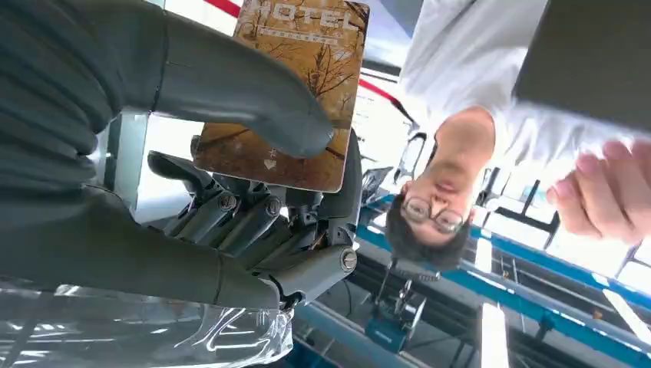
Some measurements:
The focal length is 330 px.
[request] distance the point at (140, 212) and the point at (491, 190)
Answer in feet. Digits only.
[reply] 10.0
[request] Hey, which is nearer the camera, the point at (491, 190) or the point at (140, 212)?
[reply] point at (491, 190)
